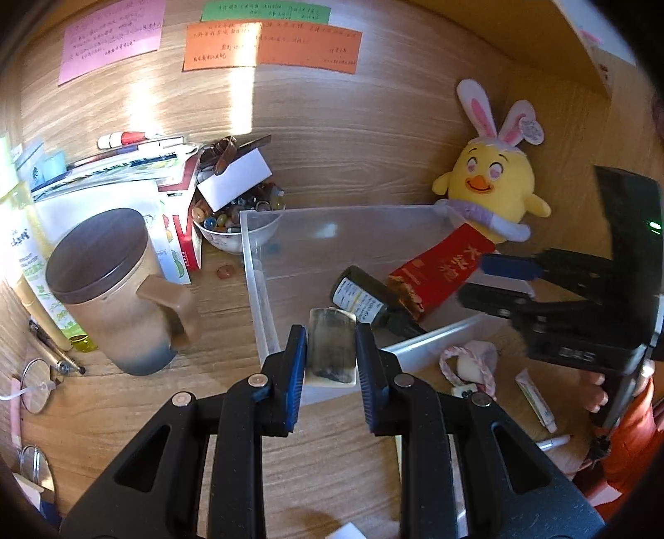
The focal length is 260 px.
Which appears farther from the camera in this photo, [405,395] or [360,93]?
[360,93]

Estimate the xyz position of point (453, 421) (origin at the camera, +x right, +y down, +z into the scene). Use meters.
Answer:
(0.037, 0.046, 0.060)

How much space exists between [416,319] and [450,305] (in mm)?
69

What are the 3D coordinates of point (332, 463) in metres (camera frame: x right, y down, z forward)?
(0.000, 0.140, 0.143)

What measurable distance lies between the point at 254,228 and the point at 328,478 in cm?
22.4

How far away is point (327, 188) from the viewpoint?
0.362 metres

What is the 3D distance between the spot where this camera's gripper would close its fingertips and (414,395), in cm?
6.8

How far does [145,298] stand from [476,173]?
1.392 feet

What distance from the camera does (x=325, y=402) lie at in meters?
0.179

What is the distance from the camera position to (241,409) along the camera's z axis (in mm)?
62

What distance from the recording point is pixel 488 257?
18.4cm

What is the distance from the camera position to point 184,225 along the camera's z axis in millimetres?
212

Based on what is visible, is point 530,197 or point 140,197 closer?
point 140,197

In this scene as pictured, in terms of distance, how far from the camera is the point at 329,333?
0.122m

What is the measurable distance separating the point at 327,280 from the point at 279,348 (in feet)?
0.317

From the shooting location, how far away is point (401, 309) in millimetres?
214

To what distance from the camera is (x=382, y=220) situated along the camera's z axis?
0.910ft

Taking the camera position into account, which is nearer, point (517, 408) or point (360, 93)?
point (517, 408)

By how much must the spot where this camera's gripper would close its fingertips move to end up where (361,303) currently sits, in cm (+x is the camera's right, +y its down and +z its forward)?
(2.6, -0.4, 8.8)

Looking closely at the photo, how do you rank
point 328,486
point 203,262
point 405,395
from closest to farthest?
point 405,395
point 328,486
point 203,262

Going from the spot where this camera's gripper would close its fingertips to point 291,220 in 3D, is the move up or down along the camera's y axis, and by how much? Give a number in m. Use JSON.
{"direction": "up", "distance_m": 0.081}

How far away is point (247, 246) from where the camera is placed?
7.23 inches

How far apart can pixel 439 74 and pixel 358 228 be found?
284mm

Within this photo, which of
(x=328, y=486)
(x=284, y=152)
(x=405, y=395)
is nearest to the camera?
(x=405, y=395)

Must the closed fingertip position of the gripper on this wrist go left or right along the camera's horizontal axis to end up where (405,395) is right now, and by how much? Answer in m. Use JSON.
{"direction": "right", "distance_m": 0.022}

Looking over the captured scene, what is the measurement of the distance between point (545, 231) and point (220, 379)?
0.512m

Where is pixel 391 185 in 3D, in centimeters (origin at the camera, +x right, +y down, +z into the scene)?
(9.9, -13.7, 40.1)
